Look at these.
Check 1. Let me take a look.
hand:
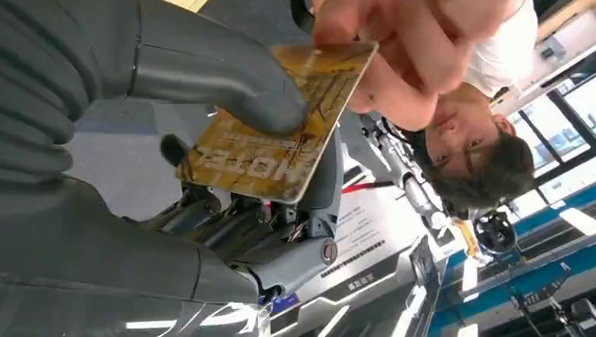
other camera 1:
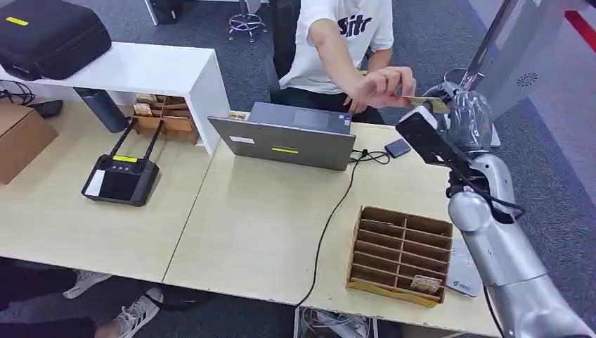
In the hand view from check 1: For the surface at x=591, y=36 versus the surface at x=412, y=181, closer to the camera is the surface at x=412, y=181.
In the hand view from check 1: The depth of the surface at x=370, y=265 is 5.93m.
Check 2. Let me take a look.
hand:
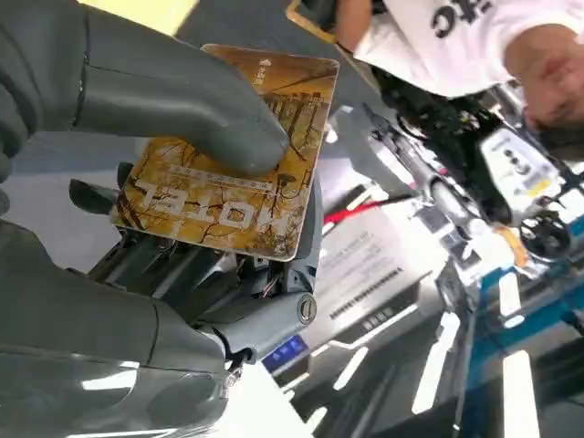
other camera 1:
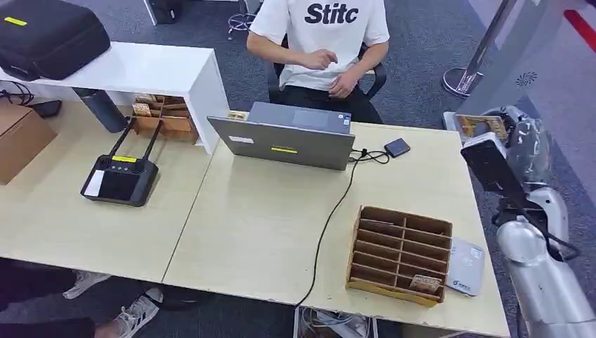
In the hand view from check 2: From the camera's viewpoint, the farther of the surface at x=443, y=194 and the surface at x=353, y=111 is the surface at x=353, y=111.
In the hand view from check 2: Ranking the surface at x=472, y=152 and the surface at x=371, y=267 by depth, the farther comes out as the surface at x=371, y=267.
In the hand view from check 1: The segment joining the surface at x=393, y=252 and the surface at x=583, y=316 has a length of 4.40m.
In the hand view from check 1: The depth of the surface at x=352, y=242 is 6.04m.
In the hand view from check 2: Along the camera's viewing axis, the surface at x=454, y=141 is 1.77m out.
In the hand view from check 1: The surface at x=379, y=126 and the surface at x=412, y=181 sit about 0.34m from each other.
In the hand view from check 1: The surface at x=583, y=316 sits 1.45m from the camera.
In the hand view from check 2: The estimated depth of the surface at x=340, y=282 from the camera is 6.18m.
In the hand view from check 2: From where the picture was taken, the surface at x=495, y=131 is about 1.69m away.
